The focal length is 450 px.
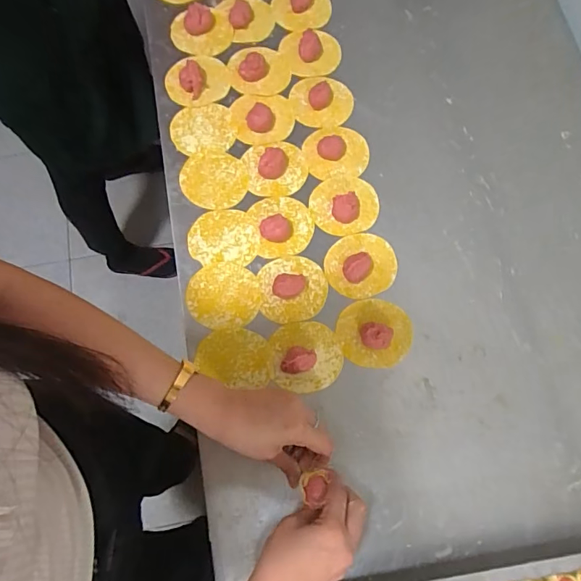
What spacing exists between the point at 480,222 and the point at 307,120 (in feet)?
0.859

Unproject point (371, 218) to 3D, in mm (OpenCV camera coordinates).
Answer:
(102, -90, 558)

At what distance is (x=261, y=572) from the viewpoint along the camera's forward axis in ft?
1.188

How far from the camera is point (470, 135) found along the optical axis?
0.595 metres

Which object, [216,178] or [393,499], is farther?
[216,178]

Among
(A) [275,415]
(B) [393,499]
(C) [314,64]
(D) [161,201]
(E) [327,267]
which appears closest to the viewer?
(A) [275,415]

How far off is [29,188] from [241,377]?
152.1 cm

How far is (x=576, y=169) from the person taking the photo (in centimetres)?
58.6

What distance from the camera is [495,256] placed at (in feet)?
1.788

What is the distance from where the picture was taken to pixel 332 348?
51.0 centimetres

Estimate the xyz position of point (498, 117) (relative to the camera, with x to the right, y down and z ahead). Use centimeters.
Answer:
(28.3, -23.4, 60.4)

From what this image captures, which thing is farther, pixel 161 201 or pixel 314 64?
pixel 161 201

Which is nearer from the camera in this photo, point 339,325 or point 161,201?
point 339,325

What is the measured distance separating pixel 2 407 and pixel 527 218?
1.896ft

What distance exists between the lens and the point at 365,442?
0.484 m

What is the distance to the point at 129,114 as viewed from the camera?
0.943 m

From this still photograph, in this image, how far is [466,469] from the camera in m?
0.479

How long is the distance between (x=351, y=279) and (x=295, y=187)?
143 mm

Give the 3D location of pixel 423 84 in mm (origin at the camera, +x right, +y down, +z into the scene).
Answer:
(186, -288, 623)

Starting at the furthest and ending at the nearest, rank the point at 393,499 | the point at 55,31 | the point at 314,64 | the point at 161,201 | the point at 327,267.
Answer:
1. the point at 161,201
2. the point at 55,31
3. the point at 314,64
4. the point at 327,267
5. the point at 393,499

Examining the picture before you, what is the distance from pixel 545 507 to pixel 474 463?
0.274 feet

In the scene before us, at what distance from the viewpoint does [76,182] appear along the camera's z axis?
1.110m

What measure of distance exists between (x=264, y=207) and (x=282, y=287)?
113 millimetres
